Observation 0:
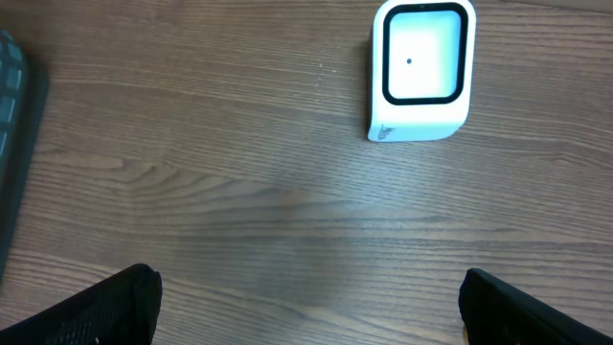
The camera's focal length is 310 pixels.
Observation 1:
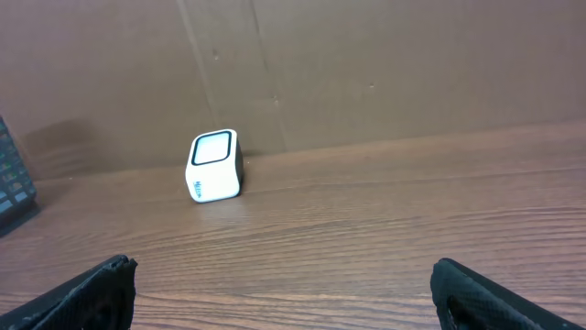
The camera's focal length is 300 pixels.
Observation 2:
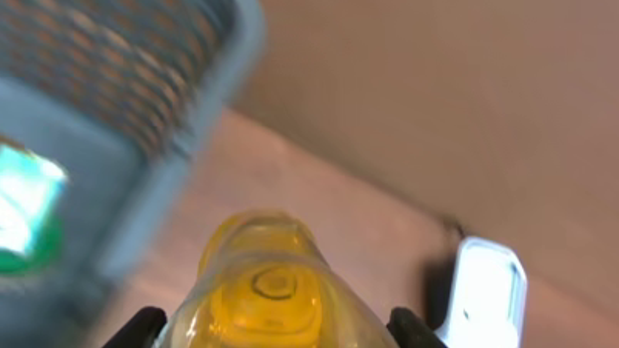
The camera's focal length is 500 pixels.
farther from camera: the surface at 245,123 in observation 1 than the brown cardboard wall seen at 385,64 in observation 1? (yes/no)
yes
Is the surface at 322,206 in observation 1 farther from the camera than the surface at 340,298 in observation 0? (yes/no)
yes
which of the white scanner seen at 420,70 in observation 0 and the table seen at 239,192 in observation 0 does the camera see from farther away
the table
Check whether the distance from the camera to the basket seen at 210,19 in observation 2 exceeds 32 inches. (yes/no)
no
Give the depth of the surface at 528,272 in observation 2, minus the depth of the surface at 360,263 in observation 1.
16.7 inches
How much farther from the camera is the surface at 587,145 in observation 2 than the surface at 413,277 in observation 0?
8.6 inches
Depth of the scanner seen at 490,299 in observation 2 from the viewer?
23.6 inches
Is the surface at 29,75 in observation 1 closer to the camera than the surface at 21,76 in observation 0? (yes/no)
no
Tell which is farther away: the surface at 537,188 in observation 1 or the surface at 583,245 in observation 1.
the surface at 537,188 in observation 1
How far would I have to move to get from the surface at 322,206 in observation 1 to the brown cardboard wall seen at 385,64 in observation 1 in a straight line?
11.4 inches
